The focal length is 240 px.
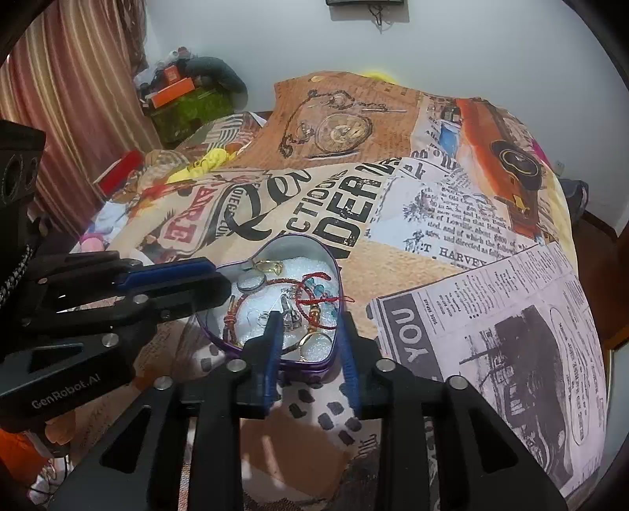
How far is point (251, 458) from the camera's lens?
3.84 inches

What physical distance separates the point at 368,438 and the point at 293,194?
275mm

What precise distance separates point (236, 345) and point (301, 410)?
5.6cm

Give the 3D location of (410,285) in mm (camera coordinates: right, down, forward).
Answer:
(81, 20, 177)

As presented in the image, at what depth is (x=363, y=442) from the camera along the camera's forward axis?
0.105 m

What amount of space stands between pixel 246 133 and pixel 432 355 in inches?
39.57

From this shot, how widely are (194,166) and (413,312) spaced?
0.602 metres

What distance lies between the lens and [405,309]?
16.4 cm

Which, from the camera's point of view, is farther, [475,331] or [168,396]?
[475,331]

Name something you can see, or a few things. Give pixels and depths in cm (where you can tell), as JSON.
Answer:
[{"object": "silver ring", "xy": [252, 283]}, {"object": "orange braided bracelet", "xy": [232, 318]}, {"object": "gold pendant", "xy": [271, 267], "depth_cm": 17.5}, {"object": "purple heart-shaped tin", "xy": [327, 258], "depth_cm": 16.6}, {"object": "red cord bracelet", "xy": [317, 301]}, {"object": "curtain", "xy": [59, 98]}]

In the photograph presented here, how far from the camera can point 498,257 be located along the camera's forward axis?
0.570 feet

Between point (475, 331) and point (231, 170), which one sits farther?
point (231, 170)

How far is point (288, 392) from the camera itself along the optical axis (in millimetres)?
134

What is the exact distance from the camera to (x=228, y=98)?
4.636 ft

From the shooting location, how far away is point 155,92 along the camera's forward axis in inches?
42.67

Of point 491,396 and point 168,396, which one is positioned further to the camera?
point 491,396

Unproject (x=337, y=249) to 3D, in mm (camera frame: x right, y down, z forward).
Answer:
(27, -9, 213)

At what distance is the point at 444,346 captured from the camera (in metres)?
0.137
